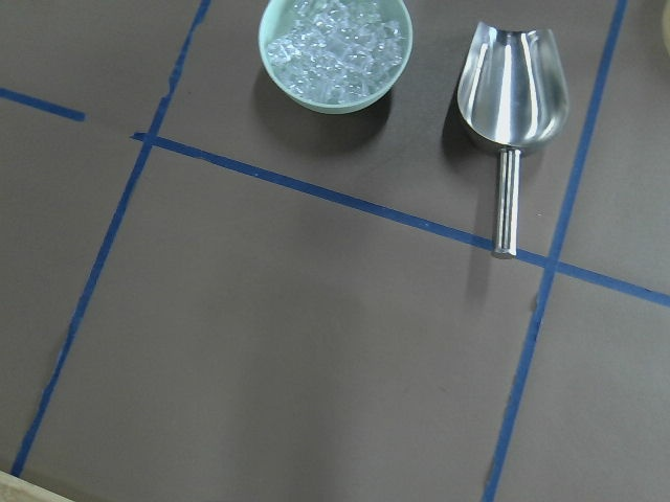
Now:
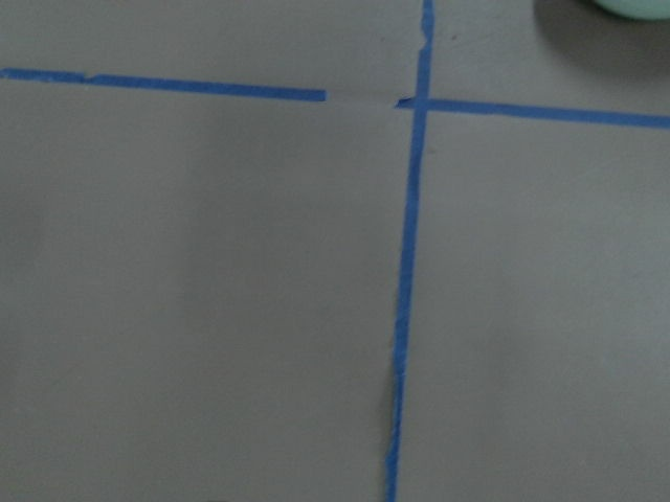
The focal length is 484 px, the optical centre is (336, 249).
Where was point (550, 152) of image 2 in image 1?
[229, 196]
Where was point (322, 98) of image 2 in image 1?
[81, 119]
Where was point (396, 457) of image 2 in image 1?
[51, 391]
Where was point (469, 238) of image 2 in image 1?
[151, 248]
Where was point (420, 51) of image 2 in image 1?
[162, 98]
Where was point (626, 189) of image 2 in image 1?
[274, 237]
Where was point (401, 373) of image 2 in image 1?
[72, 334]
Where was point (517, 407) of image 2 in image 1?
[144, 376]
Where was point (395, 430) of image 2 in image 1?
[55, 372]
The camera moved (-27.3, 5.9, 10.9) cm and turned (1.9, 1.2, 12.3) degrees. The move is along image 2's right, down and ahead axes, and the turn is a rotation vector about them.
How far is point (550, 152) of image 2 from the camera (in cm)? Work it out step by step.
In image 1: (229, 196)
Lens distortion: small
Without the rotation = (229, 196) rotated by (-1.9, -1.2, -12.3) degrees = (211, 237)
Disparity in x = 211 − 550 = -339 px
Pixels from centre = 211 − 336 = -125 px
Depth = (focal length × move right − pixels from centre × move ahead) ÷ disparity = (484 × (-27.3) − (-125) × 10.9) ÷ (-339) = (-13213.2 − (-1362.5)) ÷ (-339) = -11850.7 ÷ (-339) = 35.0 cm
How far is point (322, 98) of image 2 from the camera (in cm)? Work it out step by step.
In image 1: (81, 119)
Lens distortion: small
Without the rotation = (81, 119) rotated by (-1.9, -1.2, -12.3) degrees = (49, 193)
Disparity in x = 49 − 322 = -273 px
Pixels from centre = 49 − 336 = -287 px
Depth = (focal length × move right − pixels from centre × move ahead) ÷ disparity = (484 × (-27.3) − (-287) × 10.9) ÷ (-273) = (-13213.2 − (-3128.3)) ÷ (-273) = -10084.9 ÷ (-273) = 36.9 cm
